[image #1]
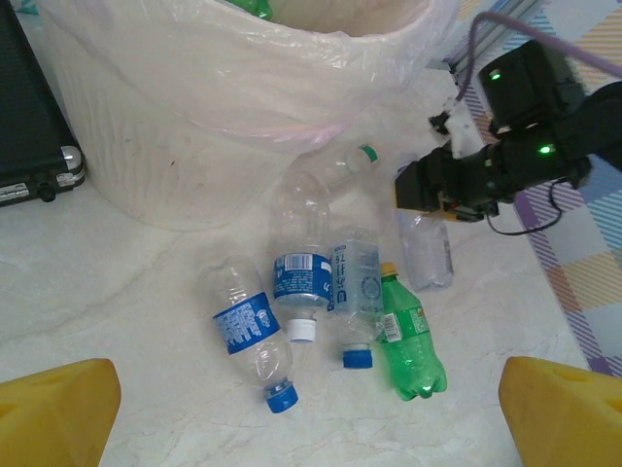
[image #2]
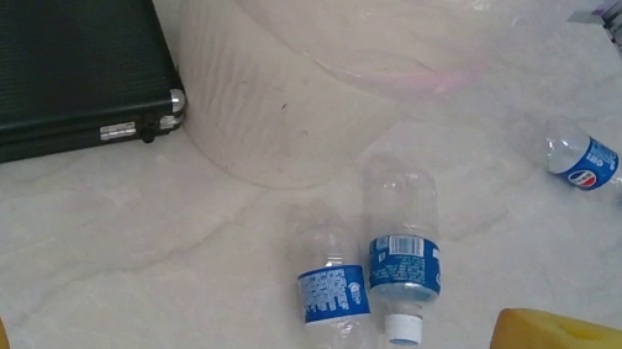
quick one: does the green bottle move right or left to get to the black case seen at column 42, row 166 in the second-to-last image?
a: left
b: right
a
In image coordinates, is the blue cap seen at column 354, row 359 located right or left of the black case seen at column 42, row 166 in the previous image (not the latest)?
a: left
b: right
b
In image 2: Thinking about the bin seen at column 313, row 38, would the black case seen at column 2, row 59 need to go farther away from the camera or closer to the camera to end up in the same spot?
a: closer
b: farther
a
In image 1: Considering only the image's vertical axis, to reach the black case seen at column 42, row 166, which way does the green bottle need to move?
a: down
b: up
b
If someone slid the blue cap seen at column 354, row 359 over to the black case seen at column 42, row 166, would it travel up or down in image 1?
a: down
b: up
b
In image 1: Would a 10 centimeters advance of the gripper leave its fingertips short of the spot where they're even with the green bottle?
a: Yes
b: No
a
